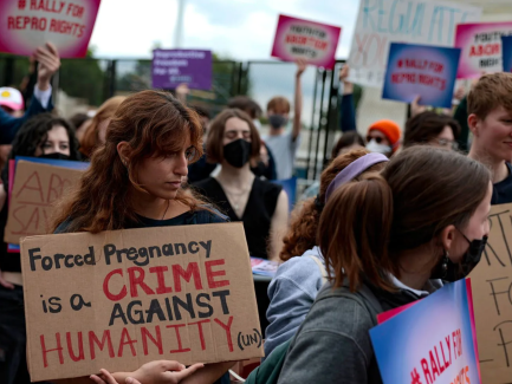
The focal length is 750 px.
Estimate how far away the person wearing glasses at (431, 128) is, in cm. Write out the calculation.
Edges: (404, 131), (459, 131)
Physical span ≈ 37.2 cm
Span in pixels = 459 - 404 = 55 px
Distance = focal length × physical span / span in pixels = 750 × 37.2 / 55 = 507.3 cm
